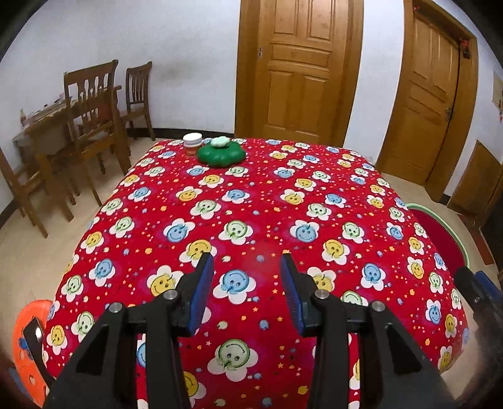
Operator: Sanity check: how long is the green flower-shaped container at x=224, y=156 really, in centimetres? Format: JSON
Robot: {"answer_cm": 9.5}
Operator: Which of the two, the red smiley-flower cloth at x=315, y=202 or the green flower-shaped container at x=224, y=156, is further from the camera? Format: JSON
Robot: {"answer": "green flower-shaped container"}
